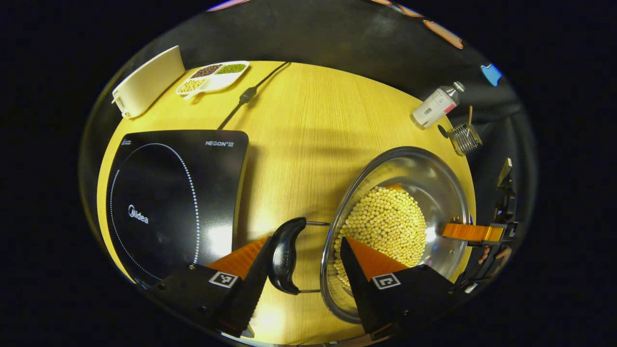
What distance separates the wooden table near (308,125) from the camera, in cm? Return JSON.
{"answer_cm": 22.2}
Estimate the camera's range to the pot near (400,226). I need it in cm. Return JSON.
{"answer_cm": 18.1}
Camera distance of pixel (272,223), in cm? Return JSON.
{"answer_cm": 16.7}
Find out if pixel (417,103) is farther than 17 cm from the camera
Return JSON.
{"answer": true}
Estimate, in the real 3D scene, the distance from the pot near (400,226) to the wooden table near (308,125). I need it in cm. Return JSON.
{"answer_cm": 21.7}
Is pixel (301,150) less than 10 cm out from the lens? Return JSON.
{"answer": false}
